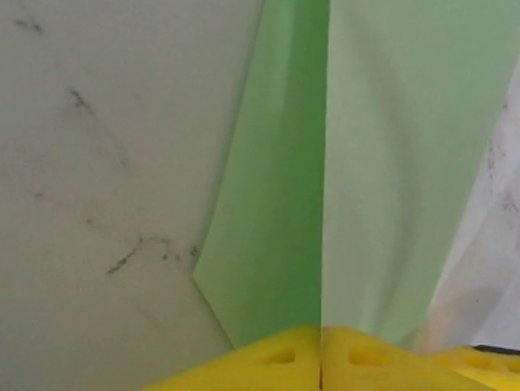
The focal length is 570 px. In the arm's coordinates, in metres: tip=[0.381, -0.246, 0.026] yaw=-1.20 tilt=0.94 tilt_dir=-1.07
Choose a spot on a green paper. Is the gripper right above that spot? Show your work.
Green paper: pixel (258, 269)
Spot straight below the gripper: (258, 323)
Offset right in the picture ≈ 0.001 m
Offset up in the picture ≈ 0.011 m
Picture right, in the arm's axes = (cos(yaw), sin(yaw)) = (cos(-1.20), sin(-1.20)) = (0.362, -0.932)
Picture up, in the arm's axes = (-sin(yaw), cos(yaw)) = (0.932, 0.362)
Move = offset right × picture right + offset up × picture up = 0.001 × (0.362, -0.932) + 0.011 × (0.932, 0.362) = (0.011, 0.003) m
New position = tip + move = (0.381, -0.246) + (0.011, 0.003) = (0.392, -0.243) m
Distance to move = √(0.011² + 0.003²) = 0.011 m
Lined up (within 0.02 m)? 0.011 < 0.02, so yes
